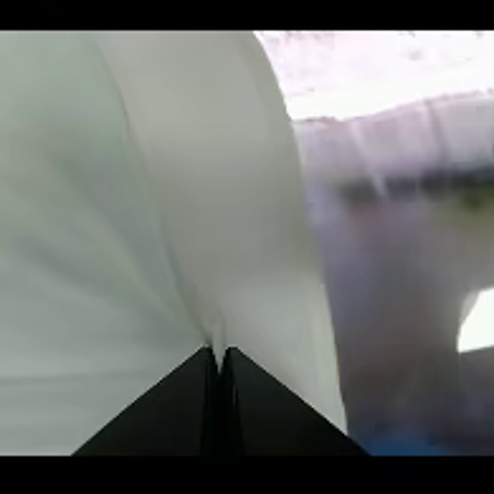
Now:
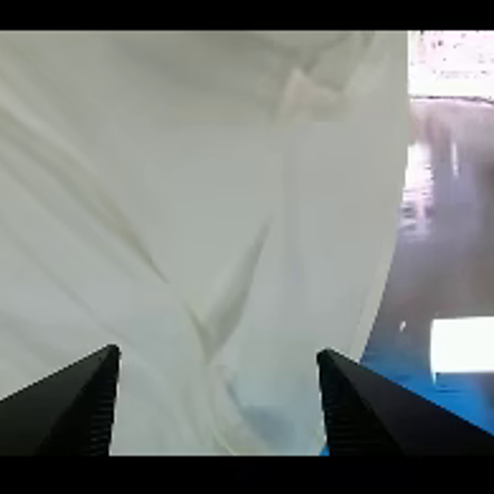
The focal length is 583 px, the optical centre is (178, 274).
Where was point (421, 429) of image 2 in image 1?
on the gripper
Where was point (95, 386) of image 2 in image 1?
on the gripper
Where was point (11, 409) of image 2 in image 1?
on the gripper
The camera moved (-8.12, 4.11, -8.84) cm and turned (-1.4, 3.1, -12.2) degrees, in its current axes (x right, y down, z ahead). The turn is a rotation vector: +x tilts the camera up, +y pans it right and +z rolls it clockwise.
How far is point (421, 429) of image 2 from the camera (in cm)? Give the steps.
Same point in image 1: it moves with the camera, so can't triangulate
Depth by eye ≈ 11.2 cm
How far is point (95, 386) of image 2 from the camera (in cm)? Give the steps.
Same point in image 1: it moves with the camera, so can't triangulate
Depth by eye ≈ 14.5 cm
